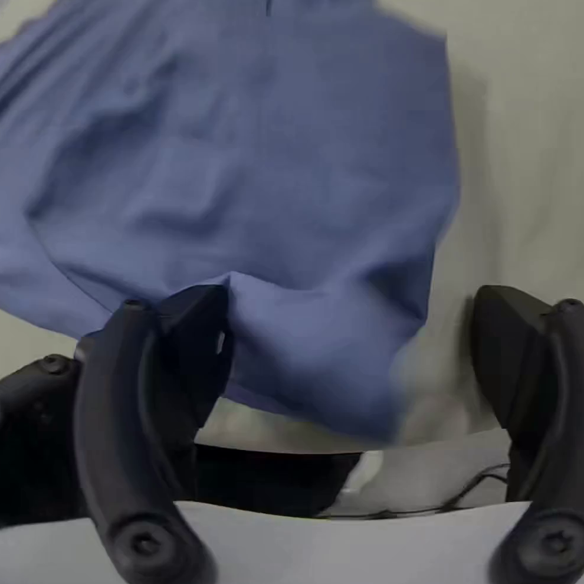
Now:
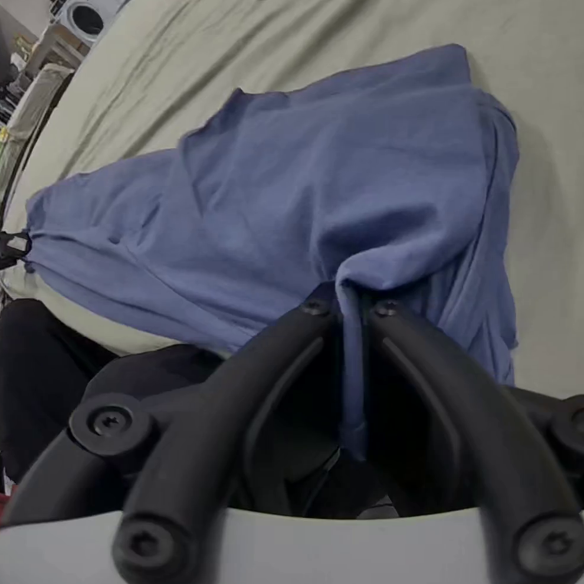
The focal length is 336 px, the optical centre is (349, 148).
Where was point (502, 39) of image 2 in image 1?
[433, 31]
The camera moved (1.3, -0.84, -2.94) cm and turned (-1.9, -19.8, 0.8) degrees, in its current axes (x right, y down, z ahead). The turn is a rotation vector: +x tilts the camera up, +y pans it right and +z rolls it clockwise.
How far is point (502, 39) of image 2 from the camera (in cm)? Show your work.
In image 1: (433, 31)
Lens distortion: too large to triangulate
Estimated depth ≈ 17.9 cm
